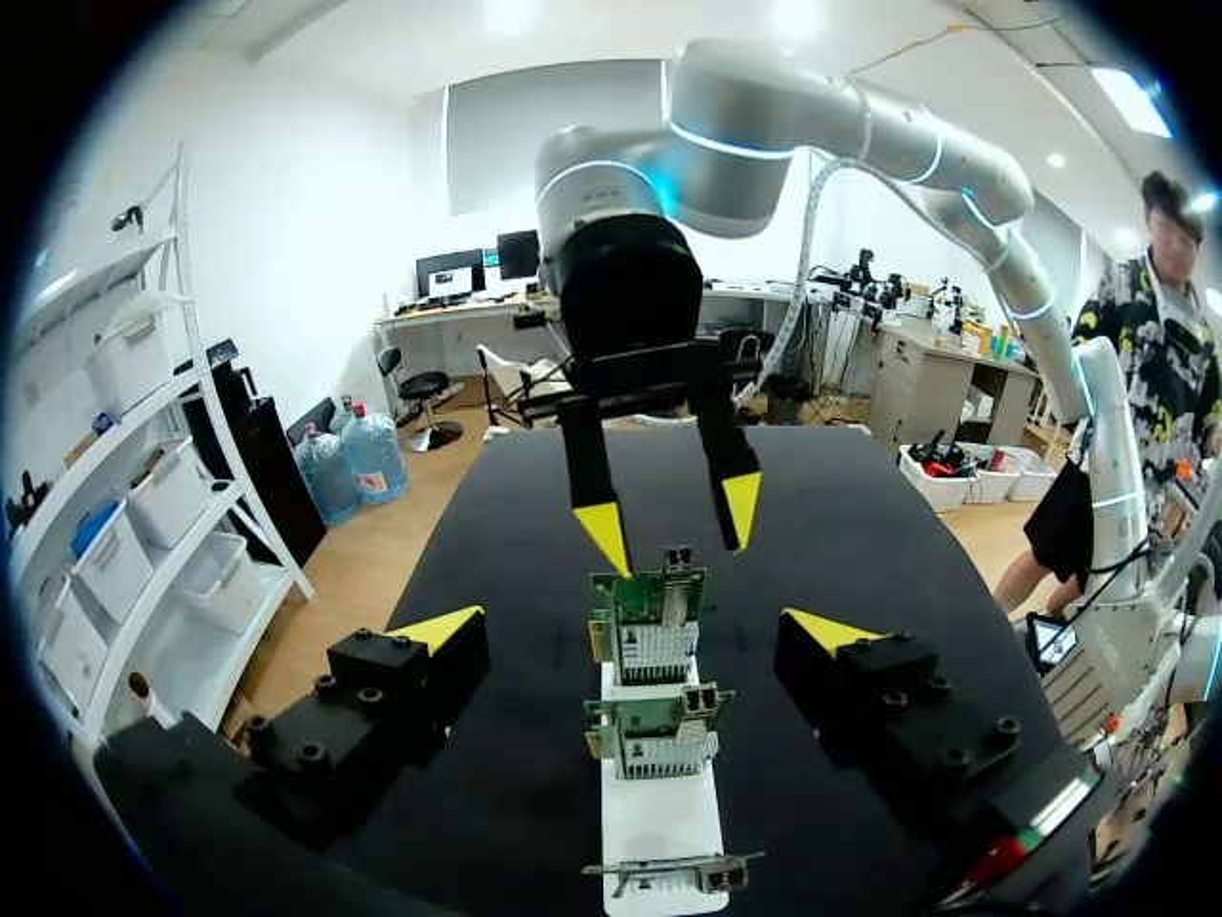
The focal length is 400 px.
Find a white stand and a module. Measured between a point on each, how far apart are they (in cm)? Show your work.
White stand: pixel (634, 812), depth ≈ 20.2 cm
Module: pixel (646, 629), depth ≈ 23.7 cm
Offset in the image plane ≈ 13.9 cm
Depth offset = 23.7 − 20.2 = 3.5 cm
Distance = √(offset in the image plane² + depth offset²) = √(13.9² + 3.5²) = 14.3 cm
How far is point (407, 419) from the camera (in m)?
2.529
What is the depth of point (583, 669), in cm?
31.3
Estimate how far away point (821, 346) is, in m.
2.462
